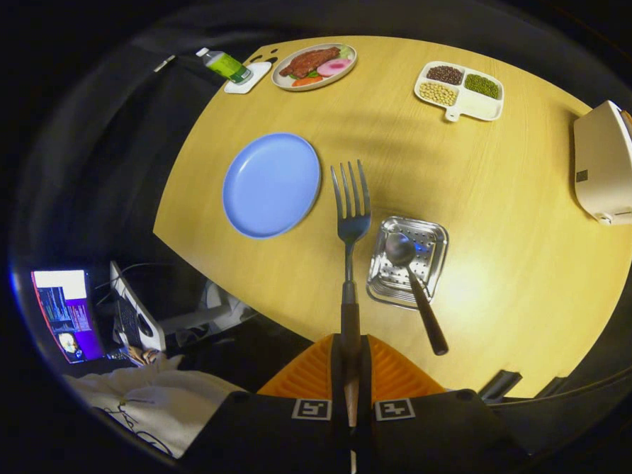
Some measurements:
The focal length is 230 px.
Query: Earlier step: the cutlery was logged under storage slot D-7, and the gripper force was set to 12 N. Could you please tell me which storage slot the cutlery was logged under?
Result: Slot D-7
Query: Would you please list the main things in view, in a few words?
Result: Fork, spoon, metal tray, blue plate, plate of food, divided dish, green-labelled bottle, white appliance, table, screen
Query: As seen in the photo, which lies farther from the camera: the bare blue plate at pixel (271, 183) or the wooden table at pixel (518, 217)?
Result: The bare blue plate.
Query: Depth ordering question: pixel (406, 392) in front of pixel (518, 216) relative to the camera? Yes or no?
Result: Yes.
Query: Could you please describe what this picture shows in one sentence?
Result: A gripper with orange fingers holds a fork over a light wooden table set with plates of food, a metal tray with a spoon on it and a few other items, while a person sits near a computer screen at the lower left.
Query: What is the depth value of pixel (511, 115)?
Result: 0.230 m.
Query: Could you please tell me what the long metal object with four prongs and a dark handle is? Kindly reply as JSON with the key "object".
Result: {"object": "fork"}
